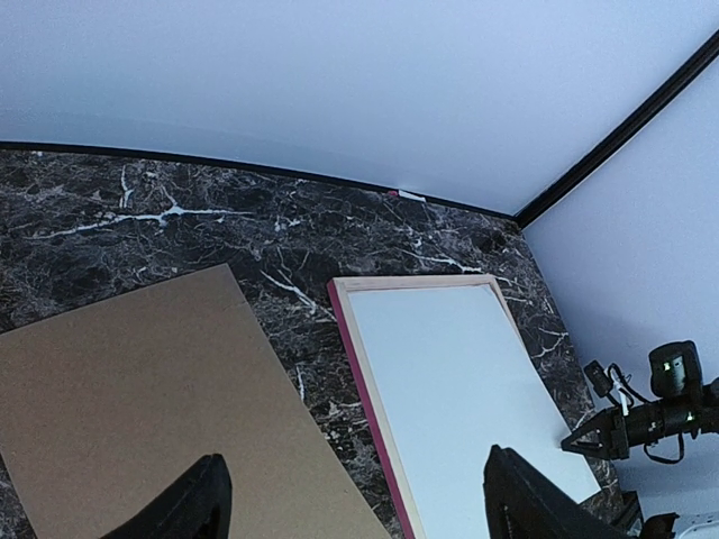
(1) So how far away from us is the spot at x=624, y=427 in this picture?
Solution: about 39.8 centimeters
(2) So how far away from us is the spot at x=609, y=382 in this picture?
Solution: about 44.1 centimeters
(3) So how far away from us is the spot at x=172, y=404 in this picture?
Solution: about 32.6 centimeters
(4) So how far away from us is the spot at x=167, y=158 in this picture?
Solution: about 47.1 centimeters
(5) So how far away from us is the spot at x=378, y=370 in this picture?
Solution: about 45.8 centimeters
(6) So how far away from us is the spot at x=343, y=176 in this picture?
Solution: about 63.9 centimeters
